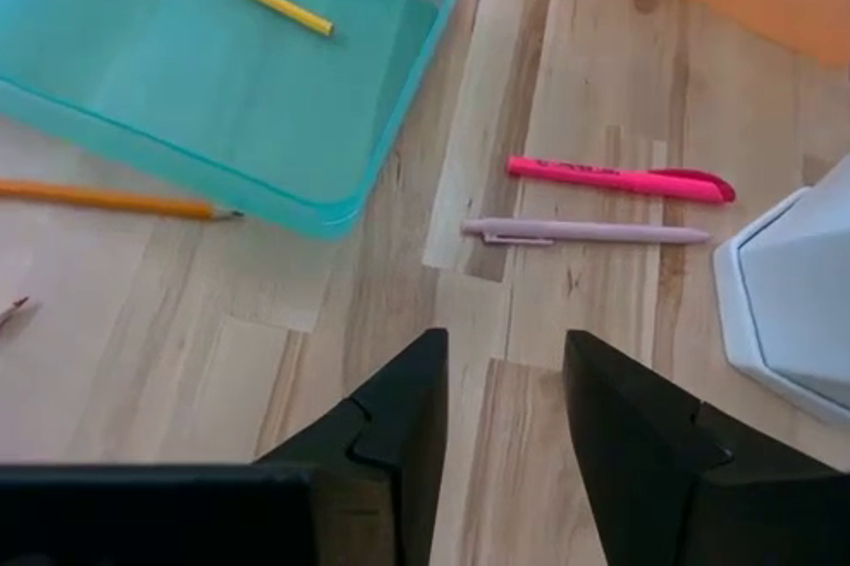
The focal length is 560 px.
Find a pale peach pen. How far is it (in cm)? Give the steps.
Pixel: (587, 233)
Opposite edges: (463, 229), (707, 239)
Span in the image = sqrt((707 - 463)**2 + (239 - 229)**2) = 244 px
Real span ~ 14.3 cm
Depth = focal length * real span / span in the image = 560 * 14.3 / 244 = 32.8 cm
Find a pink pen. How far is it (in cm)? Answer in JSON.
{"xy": [620, 178], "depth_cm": 31.9}
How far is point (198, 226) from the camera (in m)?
0.277
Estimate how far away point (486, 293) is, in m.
0.295
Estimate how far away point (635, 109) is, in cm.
34.6
